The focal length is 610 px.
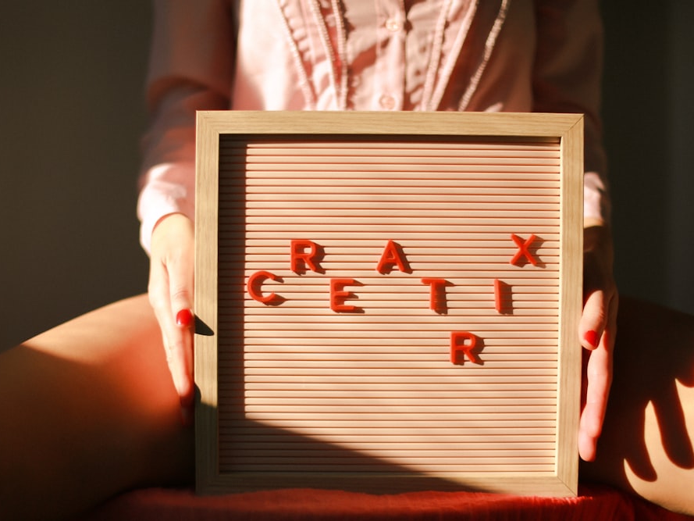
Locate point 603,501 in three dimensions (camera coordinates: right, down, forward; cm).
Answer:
(24, 23, 58)

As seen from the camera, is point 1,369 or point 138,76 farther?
point 138,76

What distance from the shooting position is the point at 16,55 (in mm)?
1197

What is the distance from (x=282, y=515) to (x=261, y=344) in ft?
0.48

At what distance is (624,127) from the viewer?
1.33m

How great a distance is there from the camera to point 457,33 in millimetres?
747

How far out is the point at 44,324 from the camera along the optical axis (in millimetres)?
1246

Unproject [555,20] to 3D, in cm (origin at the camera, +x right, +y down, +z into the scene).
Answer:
(31, -35, 91)

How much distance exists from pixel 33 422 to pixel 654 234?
50.6 inches

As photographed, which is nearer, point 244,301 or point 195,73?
point 244,301

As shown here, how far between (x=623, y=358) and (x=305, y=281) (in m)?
0.35

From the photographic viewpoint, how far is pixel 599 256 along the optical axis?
0.65 meters

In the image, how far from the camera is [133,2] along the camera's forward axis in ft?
4.05

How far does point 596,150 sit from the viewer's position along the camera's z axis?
2.72ft

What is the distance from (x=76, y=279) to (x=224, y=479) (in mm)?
844

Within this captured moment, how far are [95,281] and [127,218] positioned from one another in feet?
0.48

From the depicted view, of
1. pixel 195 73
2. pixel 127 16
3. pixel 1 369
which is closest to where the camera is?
pixel 1 369

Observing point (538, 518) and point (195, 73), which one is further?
point (195, 73)

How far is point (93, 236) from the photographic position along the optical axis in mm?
1251

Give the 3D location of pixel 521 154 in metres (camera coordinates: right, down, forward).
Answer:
(0.16, -0.10, 0.56)

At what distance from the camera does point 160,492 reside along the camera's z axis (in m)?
0.56

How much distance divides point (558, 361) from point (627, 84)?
981 mm

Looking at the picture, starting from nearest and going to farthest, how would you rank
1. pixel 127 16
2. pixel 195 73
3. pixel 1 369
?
pixel 1 369
pixel 195 73
pixel 127 16
